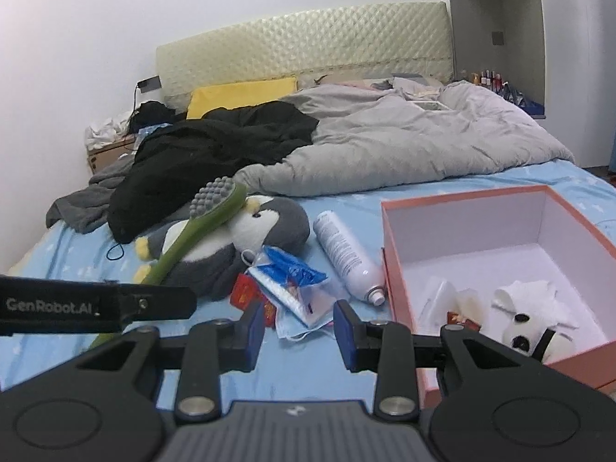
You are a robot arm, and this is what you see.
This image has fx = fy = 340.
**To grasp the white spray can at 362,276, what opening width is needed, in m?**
0.055

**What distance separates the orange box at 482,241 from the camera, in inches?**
20.9

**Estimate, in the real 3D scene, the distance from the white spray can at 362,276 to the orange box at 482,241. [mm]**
234

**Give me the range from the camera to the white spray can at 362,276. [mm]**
487

